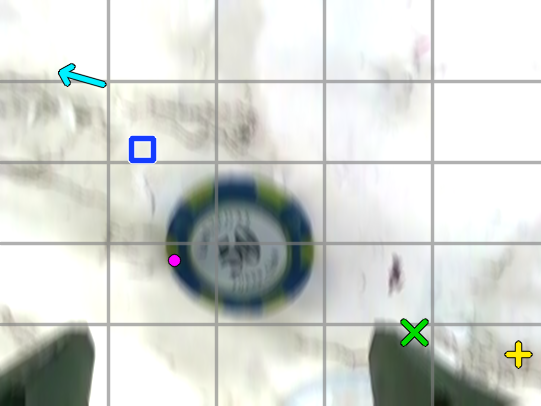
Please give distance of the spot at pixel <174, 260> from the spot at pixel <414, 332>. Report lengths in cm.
7.1
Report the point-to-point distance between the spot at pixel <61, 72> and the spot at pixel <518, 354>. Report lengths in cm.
14.4
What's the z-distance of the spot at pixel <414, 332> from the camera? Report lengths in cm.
17.8
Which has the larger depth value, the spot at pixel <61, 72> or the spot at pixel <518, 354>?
spot at pixel <518, 354>
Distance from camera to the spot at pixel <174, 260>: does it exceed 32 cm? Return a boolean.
False
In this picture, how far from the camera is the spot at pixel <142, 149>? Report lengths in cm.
16.1
